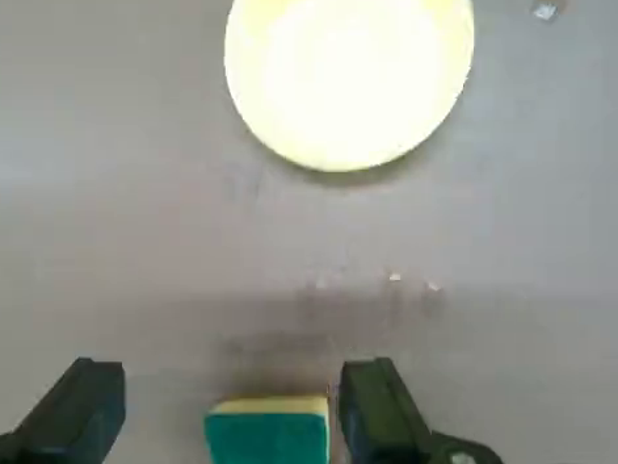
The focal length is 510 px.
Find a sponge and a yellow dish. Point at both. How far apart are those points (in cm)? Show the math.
Sponge: at (269, 456), depth: about 25.9 cm
Yellow dish: at (350, 45), depth: about 28.3 cm
Gap across the image: about 22.3 cm
Depth gap = 28.3 - 25.9 = 2.4 cm
Straight-line distance = sqrt(gap across the image^2 + depth gap^2) = sqrt(22.3^2 + 2.4^2) = 22.4 cm
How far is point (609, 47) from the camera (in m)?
0.261
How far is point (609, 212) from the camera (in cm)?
26.1
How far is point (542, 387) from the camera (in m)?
0.268
